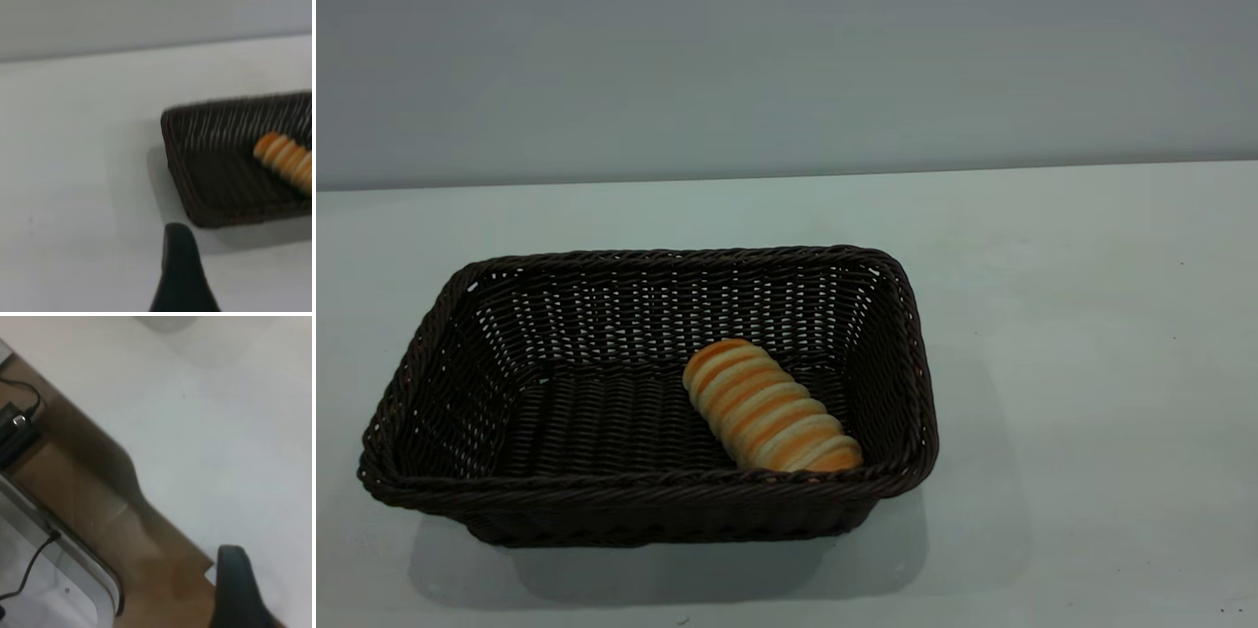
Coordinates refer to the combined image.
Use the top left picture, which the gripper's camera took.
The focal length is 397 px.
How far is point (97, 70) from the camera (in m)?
0.793
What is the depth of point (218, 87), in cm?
76.6
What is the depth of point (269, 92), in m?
0.759
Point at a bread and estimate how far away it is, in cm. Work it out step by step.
Pixel: (286, 159)
Opposite edges: (279, 176), (300, 145)
Size in pixels = sqrt((300 - 279)^2 + (176 - 145)^2) = 37 px
True size: about 5.7 cm
Depth = focal length * true size / size in pixels = 397 * 5.7 / 37 = 61.2 cm
